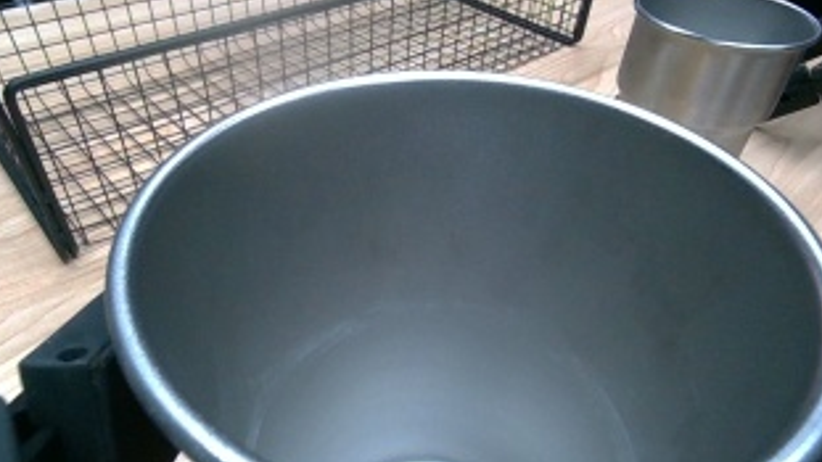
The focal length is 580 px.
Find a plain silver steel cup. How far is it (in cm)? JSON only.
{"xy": [701, 48], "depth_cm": 23.4}
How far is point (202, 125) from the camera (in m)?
0.324
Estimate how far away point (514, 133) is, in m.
0.109
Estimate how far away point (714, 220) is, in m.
0.087
